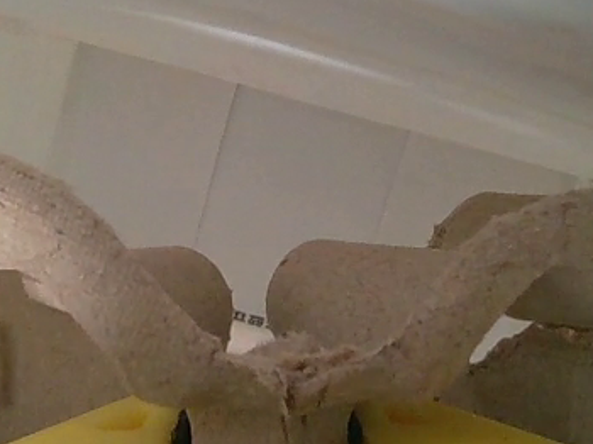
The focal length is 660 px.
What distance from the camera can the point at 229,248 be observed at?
0.21 metres

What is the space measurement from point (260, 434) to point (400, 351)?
0.054 ft

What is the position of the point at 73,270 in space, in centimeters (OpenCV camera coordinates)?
(-2.1, 0.5, 6.2)

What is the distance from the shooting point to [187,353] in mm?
64

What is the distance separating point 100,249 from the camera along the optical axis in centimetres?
6.2

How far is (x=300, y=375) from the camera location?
0.07 m

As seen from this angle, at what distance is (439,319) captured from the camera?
0.07 m

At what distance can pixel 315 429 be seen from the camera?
71mm

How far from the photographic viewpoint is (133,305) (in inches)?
2.48

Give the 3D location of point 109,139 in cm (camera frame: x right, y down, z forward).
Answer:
(-6.1, -2.7, 21.1)

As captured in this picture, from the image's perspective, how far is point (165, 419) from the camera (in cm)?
7.9

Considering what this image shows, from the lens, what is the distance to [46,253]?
62 millimetres

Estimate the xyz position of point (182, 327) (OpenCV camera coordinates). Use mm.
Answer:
(-11, 10, 64)
